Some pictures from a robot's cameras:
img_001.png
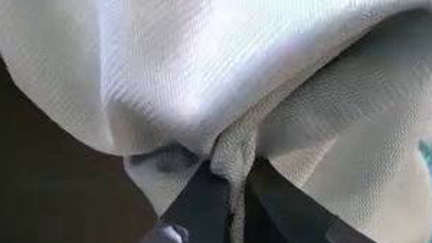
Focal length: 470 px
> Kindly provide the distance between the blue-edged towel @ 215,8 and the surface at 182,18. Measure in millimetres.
around 7 mm
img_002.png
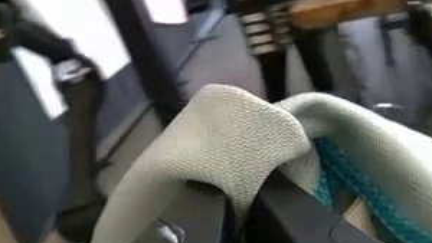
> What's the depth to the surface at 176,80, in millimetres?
around 504 mm
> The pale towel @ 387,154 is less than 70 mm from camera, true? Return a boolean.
false
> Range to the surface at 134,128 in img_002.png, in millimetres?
around 3355 mm
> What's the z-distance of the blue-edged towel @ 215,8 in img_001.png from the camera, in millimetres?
around 98 mm
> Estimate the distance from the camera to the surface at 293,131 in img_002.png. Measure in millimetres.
around 100 mm
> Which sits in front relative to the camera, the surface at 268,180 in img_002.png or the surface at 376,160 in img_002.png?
the surface at 268,180 in img_002.png
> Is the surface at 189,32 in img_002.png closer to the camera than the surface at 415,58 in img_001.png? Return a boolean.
false
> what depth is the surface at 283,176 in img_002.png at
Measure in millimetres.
around 97 mm
